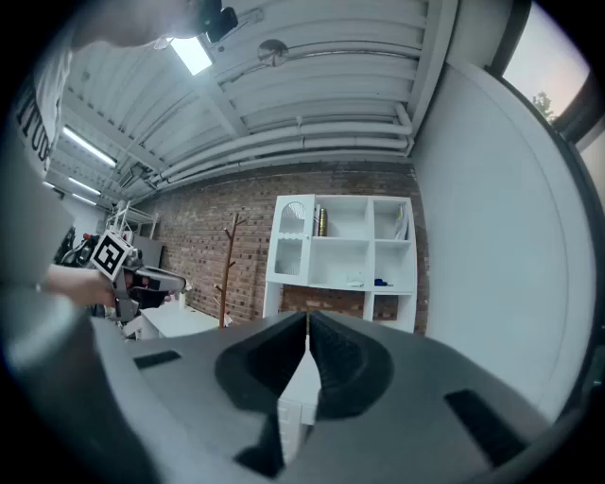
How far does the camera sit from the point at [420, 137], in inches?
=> Around 40.1 in.
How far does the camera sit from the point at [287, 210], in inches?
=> Around 41.1 in.
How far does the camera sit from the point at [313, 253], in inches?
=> Around 40.0 in.
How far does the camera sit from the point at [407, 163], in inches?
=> Around 49.9 in.
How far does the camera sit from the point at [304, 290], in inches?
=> Around 47.2 in.
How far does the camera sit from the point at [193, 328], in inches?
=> Around 35.9 in.
